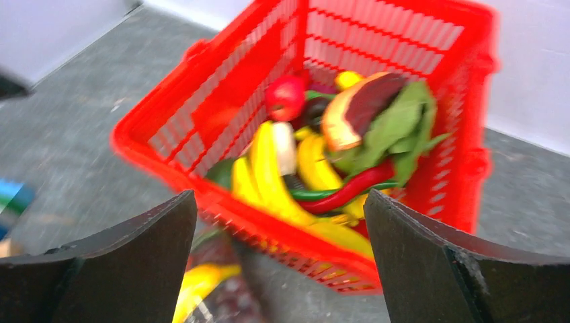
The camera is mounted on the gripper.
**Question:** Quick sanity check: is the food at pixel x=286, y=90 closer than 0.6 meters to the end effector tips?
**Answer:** Yep.

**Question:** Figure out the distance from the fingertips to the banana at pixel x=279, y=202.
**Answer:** Approx. 214 millimeters.

